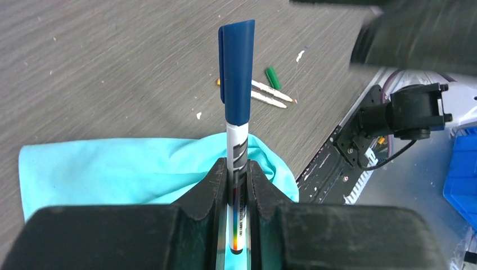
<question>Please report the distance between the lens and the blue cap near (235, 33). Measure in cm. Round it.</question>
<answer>8 centimeters</answer>
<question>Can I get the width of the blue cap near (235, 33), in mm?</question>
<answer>12 millimeters</answer>
